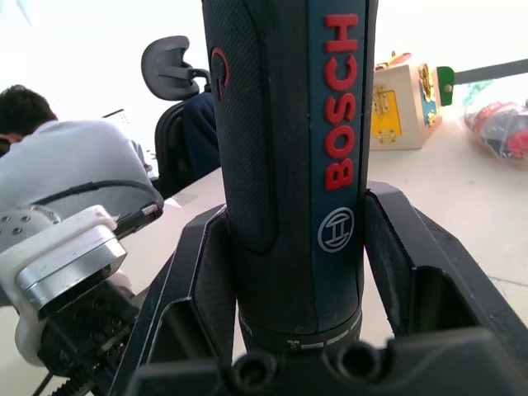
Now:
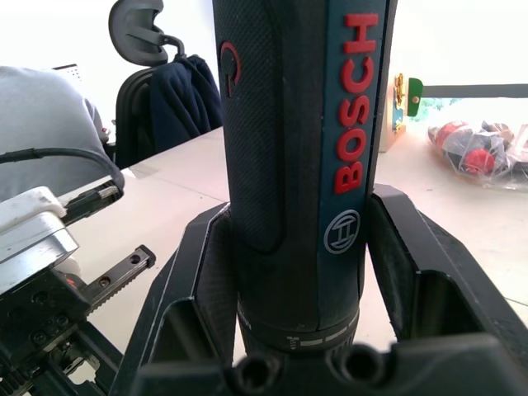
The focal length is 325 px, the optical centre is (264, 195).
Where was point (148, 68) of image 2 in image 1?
[180, 102]
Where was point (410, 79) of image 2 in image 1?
[438, 68]
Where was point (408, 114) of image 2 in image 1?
[442, 104]
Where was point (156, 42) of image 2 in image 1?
[186, 77]
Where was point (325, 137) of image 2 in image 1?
moved
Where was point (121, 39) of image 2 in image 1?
[154, 80]
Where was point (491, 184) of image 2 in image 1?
out of view
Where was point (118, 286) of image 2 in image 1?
hidden
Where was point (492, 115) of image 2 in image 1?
out of view
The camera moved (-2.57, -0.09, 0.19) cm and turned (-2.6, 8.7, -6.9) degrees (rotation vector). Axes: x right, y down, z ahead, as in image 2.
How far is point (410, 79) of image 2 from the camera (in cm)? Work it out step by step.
Match in image 1: (438, 68)
Lens distortion: small
With the camera's turn undone = (438, 68) rotated by (2.6, -8.7, 6.9) degrees = (395, 78)
Parallax in x = 395 - 410 = -15 px
Pixels from centre = 395 - 264 = 131 px
Depth = (focal length × move right - pixels from centre × move ahead) / parallax = (325 × (-2.57) - 131 × 0.19) / (-15) = (-835.25 - 24.89) / (-15) = -860.14 / (-15) = 57.3 cm
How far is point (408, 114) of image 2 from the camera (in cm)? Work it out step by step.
Match in image 1: (442, 104)
Lens distortion: small
With the camera's turn undone = (442, 104) rotated by (2.6, -8.7, 6.9) degrees = (394, 113)
Parallax in x = 394 - 408 = -14 px
Pixels from centre = 394 - 264 = 130 px
Depth = (focal length × move right - pixels from centre × move ahead) / parallax = (325 × (-2.57) - 130 × 0.19) / (-14) = (-835.25 - 24.7) / (-14) = -859.95 / (-14) = 61.4 cm
